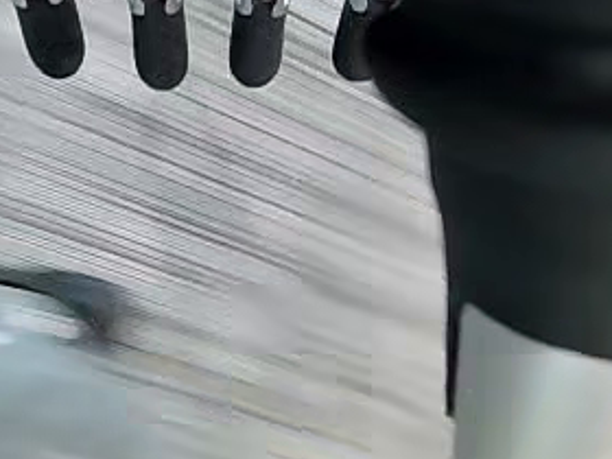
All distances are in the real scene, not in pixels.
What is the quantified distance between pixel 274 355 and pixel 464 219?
0.551m

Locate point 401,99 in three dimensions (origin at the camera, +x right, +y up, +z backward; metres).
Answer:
(0.011, 0.015, -0.080)

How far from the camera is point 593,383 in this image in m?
0.085

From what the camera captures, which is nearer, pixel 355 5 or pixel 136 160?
pixel 355 5

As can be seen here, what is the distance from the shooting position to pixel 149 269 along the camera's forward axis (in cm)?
56.5

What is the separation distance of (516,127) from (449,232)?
0.92 inches

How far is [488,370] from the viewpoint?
92 mm

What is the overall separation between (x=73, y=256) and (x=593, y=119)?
0.523 metres

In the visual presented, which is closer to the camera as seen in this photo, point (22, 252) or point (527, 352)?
point (527, 352)

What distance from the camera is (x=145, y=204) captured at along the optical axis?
0.560 m

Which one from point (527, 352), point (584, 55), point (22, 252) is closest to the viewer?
point (584, 55)

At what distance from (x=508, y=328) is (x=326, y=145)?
55.1 cm

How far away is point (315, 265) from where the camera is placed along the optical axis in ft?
2.071

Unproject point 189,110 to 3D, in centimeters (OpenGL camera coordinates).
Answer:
(-10.0, 10.2, -57.1)

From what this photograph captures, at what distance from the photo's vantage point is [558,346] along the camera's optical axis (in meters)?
0.082

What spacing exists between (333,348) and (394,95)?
1.903ft

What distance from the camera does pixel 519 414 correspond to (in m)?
0.092

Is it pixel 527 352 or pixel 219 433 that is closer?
pixel 527 352

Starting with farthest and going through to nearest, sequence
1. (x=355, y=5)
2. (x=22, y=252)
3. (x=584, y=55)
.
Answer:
(x=22, y=252)
(x=355, y=5)
(x=584, y=55)

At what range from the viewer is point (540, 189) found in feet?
0.228

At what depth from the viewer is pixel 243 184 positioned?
59.6 centimetres

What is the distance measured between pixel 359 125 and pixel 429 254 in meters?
0.149

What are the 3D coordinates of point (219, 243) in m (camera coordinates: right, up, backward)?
(-0.076, -0.012, -0.590)
